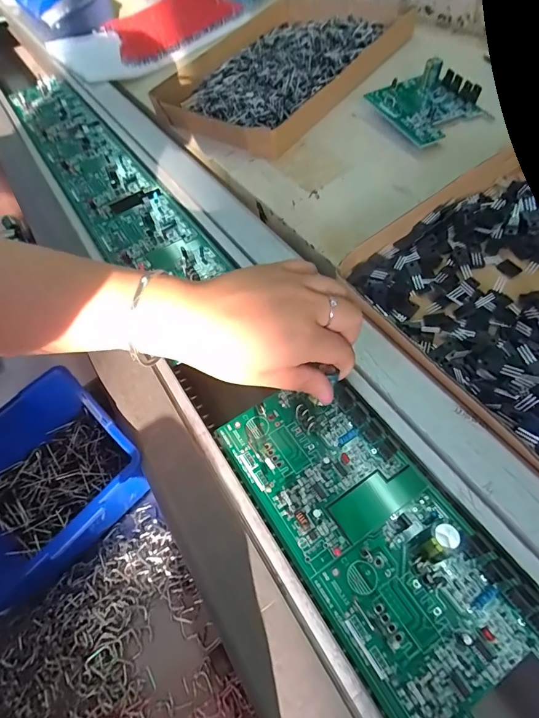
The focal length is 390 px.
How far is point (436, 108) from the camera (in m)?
0.40
